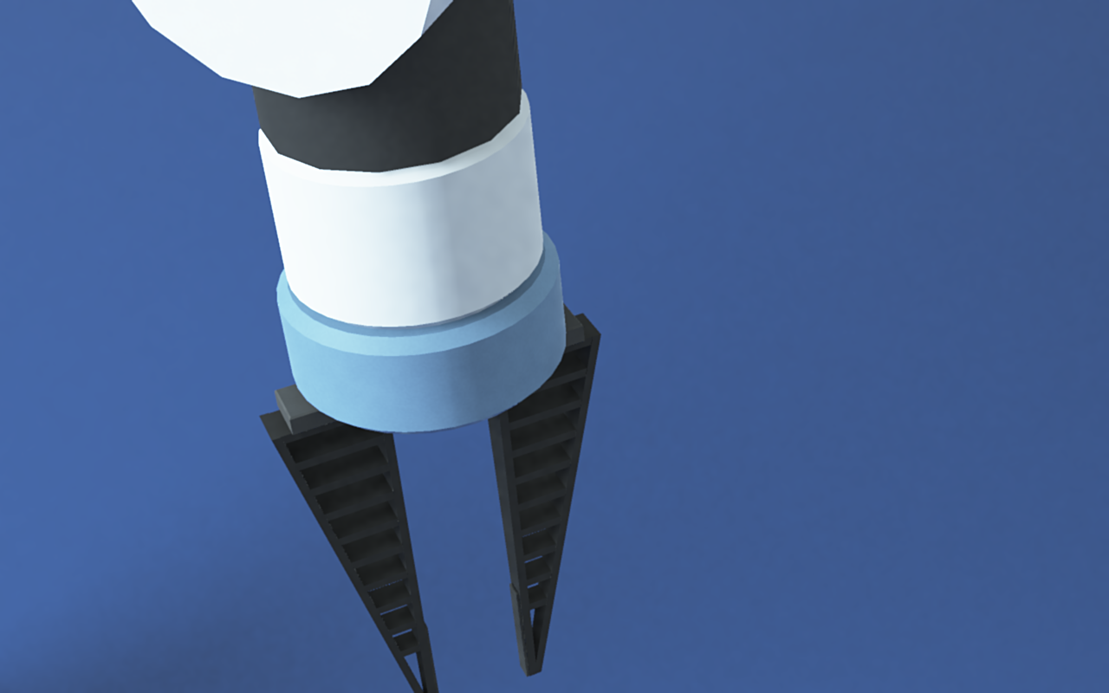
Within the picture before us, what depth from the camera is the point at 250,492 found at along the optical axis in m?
0.995

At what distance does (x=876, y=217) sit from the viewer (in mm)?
1250

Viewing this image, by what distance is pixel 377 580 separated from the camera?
19.46 inches

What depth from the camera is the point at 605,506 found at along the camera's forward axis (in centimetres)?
100.8

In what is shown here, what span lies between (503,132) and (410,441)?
642 mm

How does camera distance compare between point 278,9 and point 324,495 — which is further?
point 324,495

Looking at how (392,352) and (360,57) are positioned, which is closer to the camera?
(360,57)

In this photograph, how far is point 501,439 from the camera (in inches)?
19.11

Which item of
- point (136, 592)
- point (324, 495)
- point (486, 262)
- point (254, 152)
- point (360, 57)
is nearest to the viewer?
point (360, 57)

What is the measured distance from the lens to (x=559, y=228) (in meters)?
1.212

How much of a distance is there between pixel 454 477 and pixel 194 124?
41.7 centimetres

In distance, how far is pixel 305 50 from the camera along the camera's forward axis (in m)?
0.365

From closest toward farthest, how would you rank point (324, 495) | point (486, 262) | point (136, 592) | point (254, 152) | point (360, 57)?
point (360, 57)
point (486, 262)
point (324, 495)
point (136, 592)
point (254, 152)

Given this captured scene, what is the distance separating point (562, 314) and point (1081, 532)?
659 millimetres

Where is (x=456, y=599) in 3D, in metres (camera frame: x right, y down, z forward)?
(-0.055, 0.141, 0.945)

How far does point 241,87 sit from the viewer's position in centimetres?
132.1

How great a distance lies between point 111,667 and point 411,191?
573mm

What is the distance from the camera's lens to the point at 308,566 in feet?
3.135

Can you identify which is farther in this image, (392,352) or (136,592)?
(136,592)

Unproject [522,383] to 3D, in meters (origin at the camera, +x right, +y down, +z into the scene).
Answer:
(-0.008, 0.010, 0.438)

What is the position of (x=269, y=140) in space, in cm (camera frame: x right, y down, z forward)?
(-7.0, -5.0, 41.2)

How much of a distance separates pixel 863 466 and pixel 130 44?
2.264 ft

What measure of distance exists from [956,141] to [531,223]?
3.185 ft
